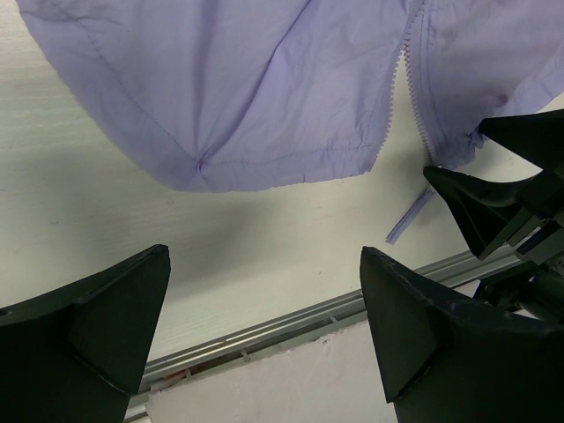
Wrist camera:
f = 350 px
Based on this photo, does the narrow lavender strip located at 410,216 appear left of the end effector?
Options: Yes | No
No
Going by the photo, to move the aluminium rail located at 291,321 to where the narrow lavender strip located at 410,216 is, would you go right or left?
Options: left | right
right
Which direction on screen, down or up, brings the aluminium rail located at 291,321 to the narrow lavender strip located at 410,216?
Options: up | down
up
